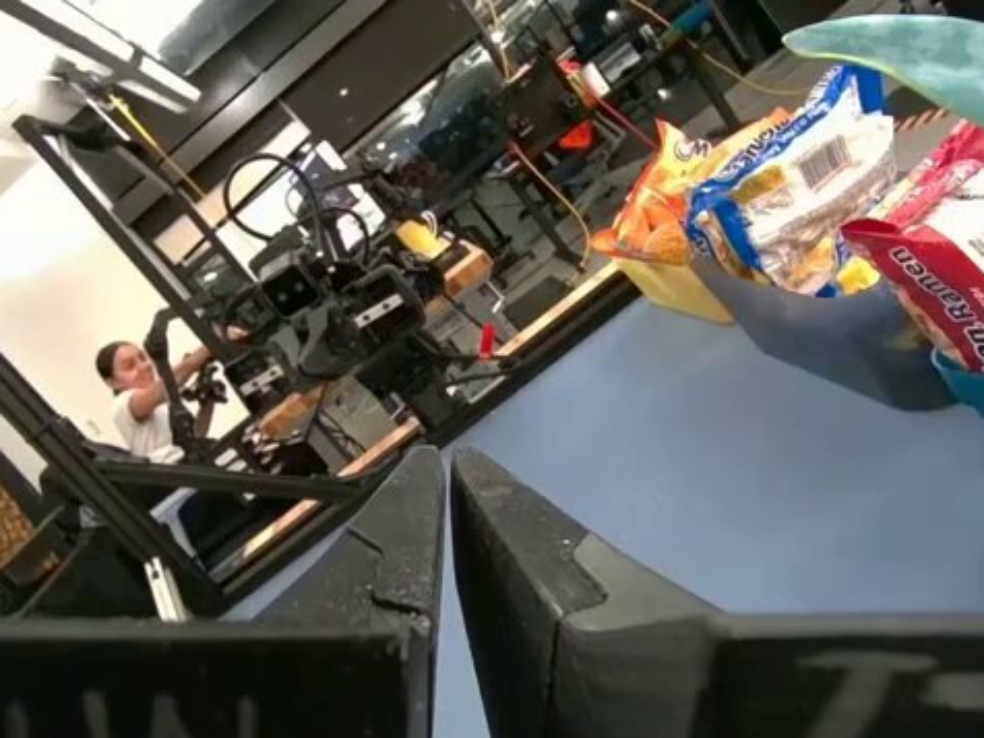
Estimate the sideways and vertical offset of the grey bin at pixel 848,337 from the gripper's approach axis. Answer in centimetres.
right 22.6 centimetres, down 5.2 centimetres
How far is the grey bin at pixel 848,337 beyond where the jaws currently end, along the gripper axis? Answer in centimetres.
23.7 centimetres
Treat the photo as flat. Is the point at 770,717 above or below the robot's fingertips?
below
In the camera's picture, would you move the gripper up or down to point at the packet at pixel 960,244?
up
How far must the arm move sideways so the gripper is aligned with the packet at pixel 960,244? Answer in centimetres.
right 18.8 centimetres
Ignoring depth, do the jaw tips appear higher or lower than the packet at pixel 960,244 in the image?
lower
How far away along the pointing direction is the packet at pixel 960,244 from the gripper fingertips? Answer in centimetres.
13.9 centimetres
